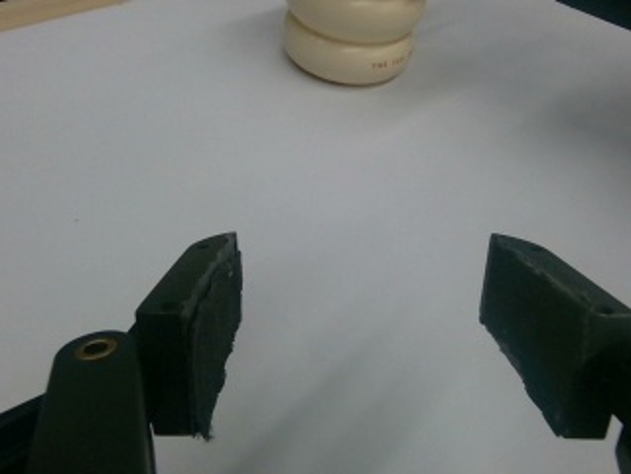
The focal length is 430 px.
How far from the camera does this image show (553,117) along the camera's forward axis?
32.8 cm

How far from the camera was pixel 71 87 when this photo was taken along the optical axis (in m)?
0.286

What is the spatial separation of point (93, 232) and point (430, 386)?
179mm

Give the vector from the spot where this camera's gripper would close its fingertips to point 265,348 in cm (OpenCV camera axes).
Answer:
(-3.4, 4.2, 7.6)

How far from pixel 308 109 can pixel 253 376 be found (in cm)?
19.0

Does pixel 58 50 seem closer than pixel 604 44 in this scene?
Yes

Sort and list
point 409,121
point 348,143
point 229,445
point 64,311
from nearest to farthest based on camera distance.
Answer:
point 229,445 < point 64,311 < point 348,143 < point 409,121

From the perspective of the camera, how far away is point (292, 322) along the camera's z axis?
199 mm

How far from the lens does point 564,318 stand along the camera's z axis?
73 millimetres

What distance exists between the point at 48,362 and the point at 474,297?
196 mm

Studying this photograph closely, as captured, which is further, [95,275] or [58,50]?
[58,50]

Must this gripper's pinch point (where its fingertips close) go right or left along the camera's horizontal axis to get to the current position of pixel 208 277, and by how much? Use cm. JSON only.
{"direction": "left", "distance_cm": 3.3}

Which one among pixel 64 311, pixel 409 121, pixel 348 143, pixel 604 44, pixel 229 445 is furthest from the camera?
pixel 604 44

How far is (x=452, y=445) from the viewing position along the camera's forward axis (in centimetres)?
17.2

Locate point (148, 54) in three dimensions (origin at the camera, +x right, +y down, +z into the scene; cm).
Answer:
(-12.3, -13.5, 31.9)

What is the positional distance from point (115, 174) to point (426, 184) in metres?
0.183

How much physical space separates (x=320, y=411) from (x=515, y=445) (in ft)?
0.271

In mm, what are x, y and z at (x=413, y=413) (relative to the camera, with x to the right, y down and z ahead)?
(41, 74, 179)

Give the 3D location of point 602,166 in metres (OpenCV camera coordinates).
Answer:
(0.204, -0.050, 0.297)

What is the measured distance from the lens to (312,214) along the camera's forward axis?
0.789 ft

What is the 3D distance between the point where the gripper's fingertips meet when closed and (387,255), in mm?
118

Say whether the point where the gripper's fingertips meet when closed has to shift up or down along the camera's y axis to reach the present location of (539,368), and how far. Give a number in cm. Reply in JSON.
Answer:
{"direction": "down", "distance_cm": 1.7}

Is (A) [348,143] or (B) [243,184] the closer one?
(B) [243,184]

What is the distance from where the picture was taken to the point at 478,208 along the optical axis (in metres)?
0.257

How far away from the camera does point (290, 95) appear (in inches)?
12.06

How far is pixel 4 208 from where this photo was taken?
0.221m
